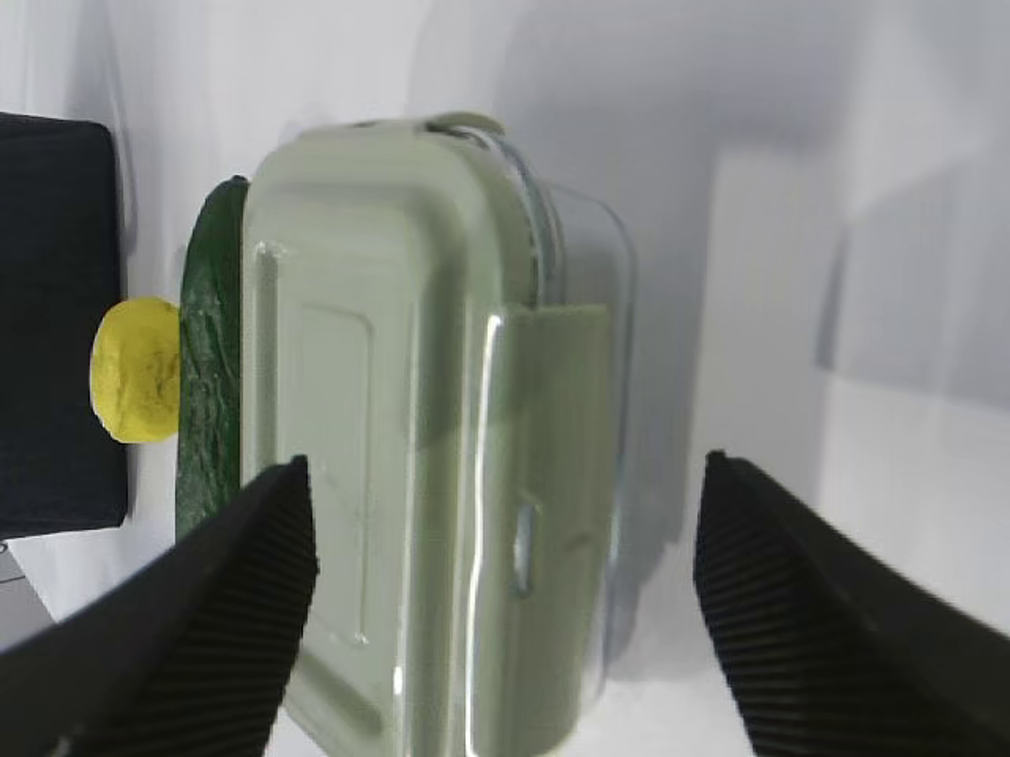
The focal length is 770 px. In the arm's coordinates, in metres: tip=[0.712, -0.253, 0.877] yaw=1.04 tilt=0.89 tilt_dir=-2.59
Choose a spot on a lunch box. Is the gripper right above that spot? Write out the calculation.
Lunch box: pixel (428, 428)
Going straight down, the gripper lands at: (718, 456)
Offset right in the picture ≈ -0.022 m
Offset up in the picture ≈ 0.010 m
Picture right, in the arm's axes = (cos(yaw), sin(yaw)) = (cos(1.04), sin(1.04)) = (0.506, 0.862)
Picture up, in the arm's axes = (-sin(yaw), cos(yaw)) = (-0.862, 0.506)
Move = offset right * picture right + offset up * picture up = -0.022 * (0.506, 0.862) + 0.010 * (-0.862, 0.506) = (-0.020, -0.014) m
Goal = tip + move = (0.712, -0.253) + (-0.020, -0.014) = (0.692, -0.267) m
Length of the move = sqrt((-0.020)^2 + (-0.014)^2) = 0.024 m
Lined up (within 0.02 m)? 0.024 >= 0.02, so no
